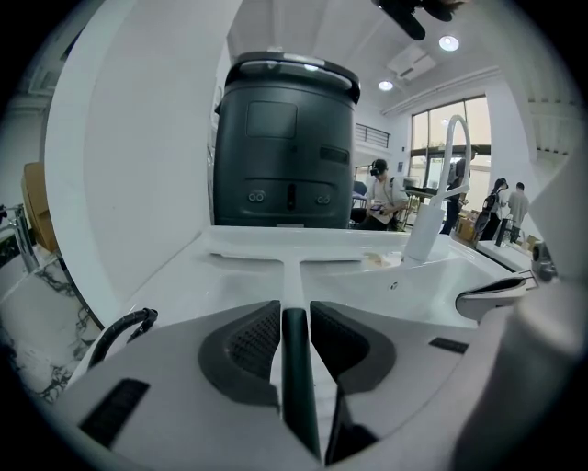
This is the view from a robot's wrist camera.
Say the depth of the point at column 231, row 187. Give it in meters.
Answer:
It's roughly 0.417 meters from the lens.
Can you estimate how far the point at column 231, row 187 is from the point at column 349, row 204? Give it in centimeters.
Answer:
They're about 44.9 centimeters apart.
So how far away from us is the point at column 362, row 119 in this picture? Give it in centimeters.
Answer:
I'd say 443.6 centimeters.
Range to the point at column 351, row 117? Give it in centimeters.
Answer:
Roughly 41.7 centimeters.
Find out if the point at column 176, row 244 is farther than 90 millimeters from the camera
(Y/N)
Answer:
Y
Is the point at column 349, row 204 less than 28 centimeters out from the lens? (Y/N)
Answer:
N
